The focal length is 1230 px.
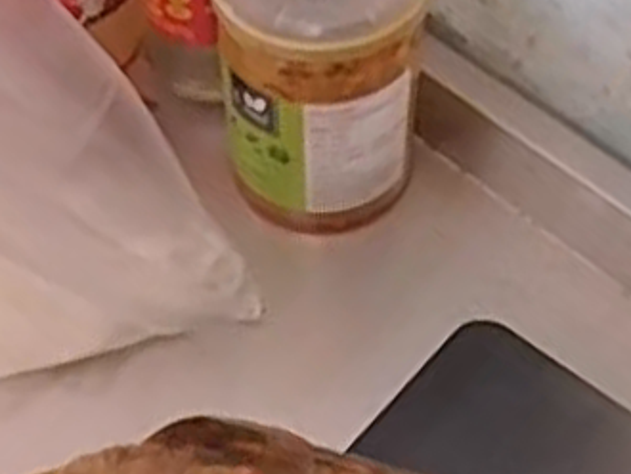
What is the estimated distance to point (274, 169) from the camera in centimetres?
52.7

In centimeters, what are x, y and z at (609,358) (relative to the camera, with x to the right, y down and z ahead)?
(13.1, 5.4, 54.6)

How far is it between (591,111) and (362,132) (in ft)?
0.331

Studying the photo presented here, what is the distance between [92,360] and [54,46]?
0.541ft

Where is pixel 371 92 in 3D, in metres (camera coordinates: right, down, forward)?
(0.022, -0.057, 0.490)

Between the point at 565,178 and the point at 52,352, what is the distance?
0.235 meters

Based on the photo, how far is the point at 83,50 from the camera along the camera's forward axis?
41.5cm

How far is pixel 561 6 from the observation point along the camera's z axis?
1.655ft

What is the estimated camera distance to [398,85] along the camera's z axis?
0.497 m

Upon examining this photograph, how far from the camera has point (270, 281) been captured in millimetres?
630

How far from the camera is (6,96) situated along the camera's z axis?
0.387 metres

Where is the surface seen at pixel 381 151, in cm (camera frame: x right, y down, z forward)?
(2.8, -3.6, 52.4)

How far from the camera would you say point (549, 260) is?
55.6 centimetres

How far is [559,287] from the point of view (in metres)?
0.556

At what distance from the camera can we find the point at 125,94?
443mm
